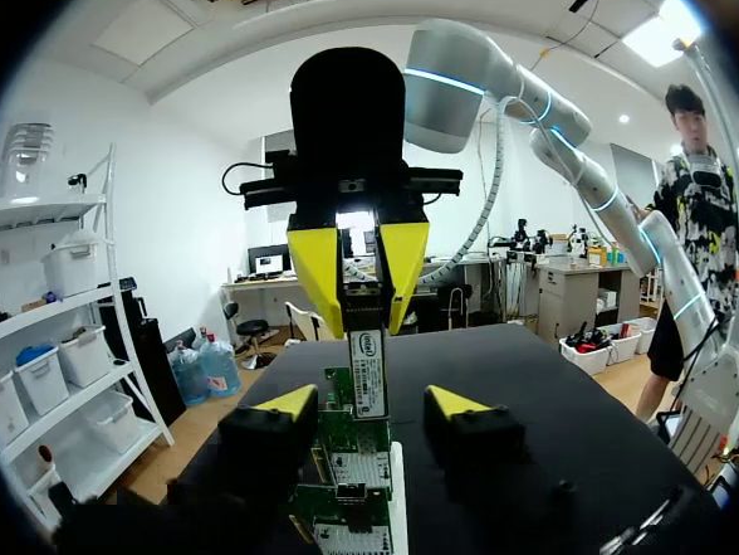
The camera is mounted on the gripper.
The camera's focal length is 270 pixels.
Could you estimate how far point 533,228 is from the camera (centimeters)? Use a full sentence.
The depth of point 533,228 is 275 cm.
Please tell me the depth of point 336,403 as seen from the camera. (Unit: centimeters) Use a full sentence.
From the lens, point 336,403 is about 26 cm away.
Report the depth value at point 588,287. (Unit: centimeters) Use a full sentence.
The distance between the lens and point 588,287 is 149 cm.
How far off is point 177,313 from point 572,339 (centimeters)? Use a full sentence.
The estimated distance from point 177,313 to point 572,339 is 319 cm.
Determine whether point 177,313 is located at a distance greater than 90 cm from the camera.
Yes
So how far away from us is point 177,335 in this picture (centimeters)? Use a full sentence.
Point 177,335 lies at roughly 182 cm from the camera.
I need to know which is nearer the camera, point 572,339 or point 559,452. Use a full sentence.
Of the two, point 572,339 and point 559,452, the one nearest the camera is point 559,452.
